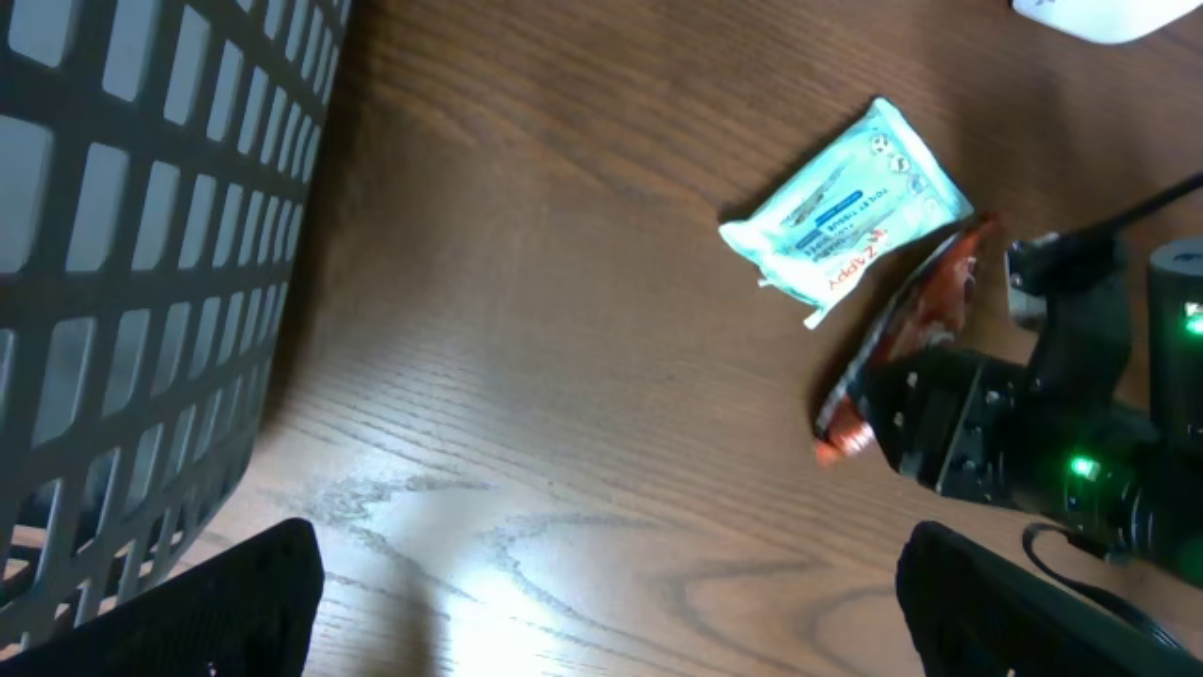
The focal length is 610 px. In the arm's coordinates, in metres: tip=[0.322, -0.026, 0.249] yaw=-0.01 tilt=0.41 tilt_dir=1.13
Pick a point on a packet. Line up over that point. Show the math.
Packet: at (871, 196)
Spot straight below the gripper: (524, 359)
Error right in the image ≈ 0.189 m
Error up in the image ≈ 0.093 m
Image right, in the arm's axes = (cos(yaw), sin(yaw)) = (cos(-0.01), sin(-0.01)) = (1.000, -0.010)
Image up, in the arm's axes = (-sin(yaw), cos(yaw)) = (0.010, 1.000)
Move = error right · image right + error up · image up = 0.189 · (1.000, -0.010) + 0.093 · (0.010, 1.000) = (0.190, 0.091) m
New position = tip + move = (0.322, -0.026) + (0.190, 0.091) = (0.512, 0.065) m
Length of the move = √(0.190² + 0.091²) = 0.211 m
Lined up already (within 0.02 m)? 0.211 ≥ 0.02, so no
